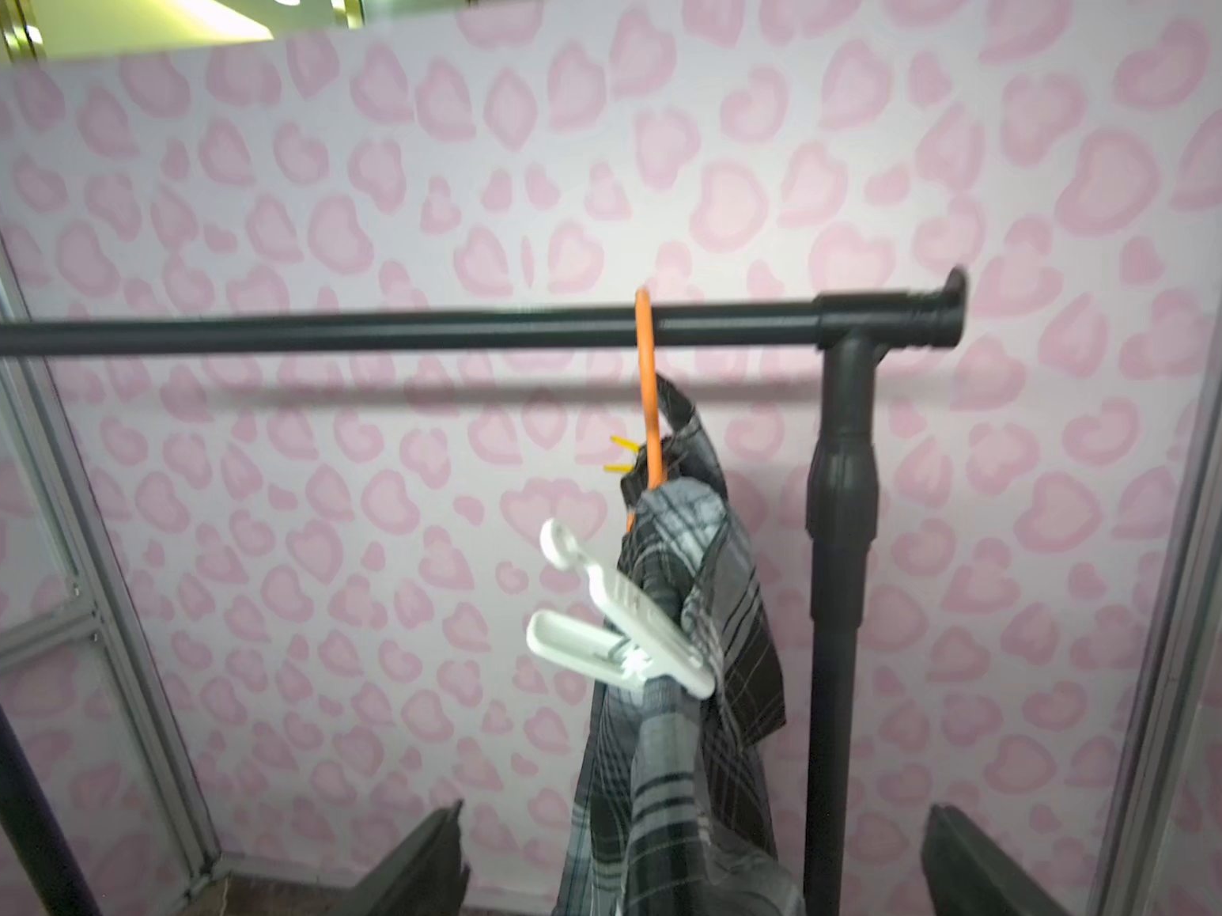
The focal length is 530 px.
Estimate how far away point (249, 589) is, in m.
0.656
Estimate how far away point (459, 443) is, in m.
0.571
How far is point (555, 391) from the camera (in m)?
0.541
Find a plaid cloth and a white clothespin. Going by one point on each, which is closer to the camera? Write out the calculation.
Plaid cloth: at (673, 872), depth ≈ 6.6 cm
White clothespin: at (636, 654), depth ≈ 16.4 cm
Comparison: 6.6 < 16.4
Answer: plaid cloth
